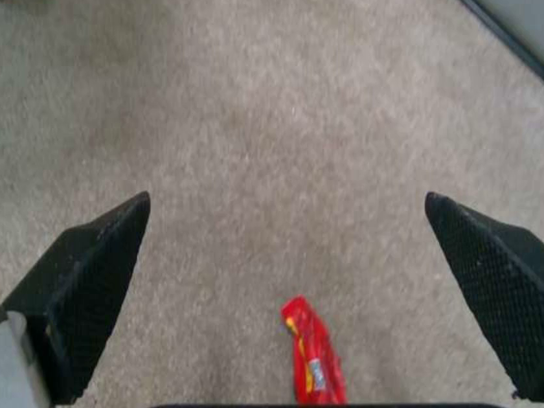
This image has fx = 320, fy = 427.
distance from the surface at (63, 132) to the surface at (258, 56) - 6.1 in
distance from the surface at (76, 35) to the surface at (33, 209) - 4.5 in
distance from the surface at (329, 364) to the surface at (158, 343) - 3.6 in
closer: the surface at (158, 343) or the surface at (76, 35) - the surface at (158, 343)
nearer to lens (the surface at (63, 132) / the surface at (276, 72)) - the surface at (63, 132)
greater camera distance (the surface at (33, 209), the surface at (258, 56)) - the surface at (258, 56)
